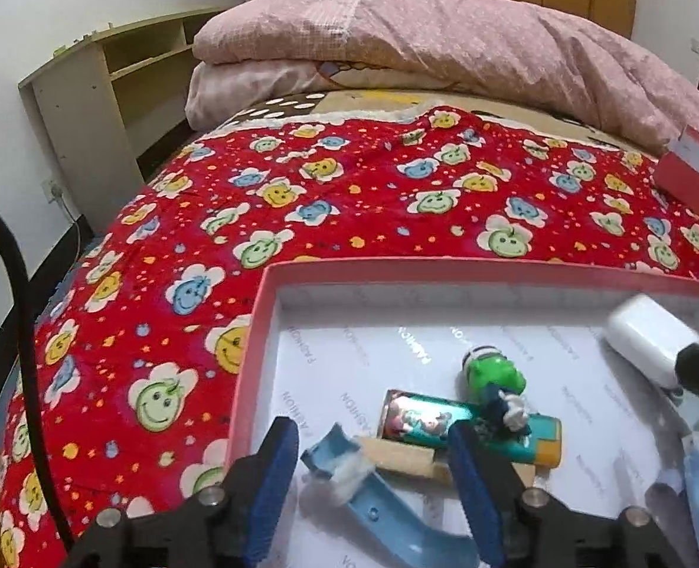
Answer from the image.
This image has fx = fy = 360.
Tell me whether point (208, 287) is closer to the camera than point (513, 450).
no

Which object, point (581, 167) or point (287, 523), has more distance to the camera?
point (581, 167)

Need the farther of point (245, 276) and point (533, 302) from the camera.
point (245, 276)

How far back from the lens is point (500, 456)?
~8.5 centimeters

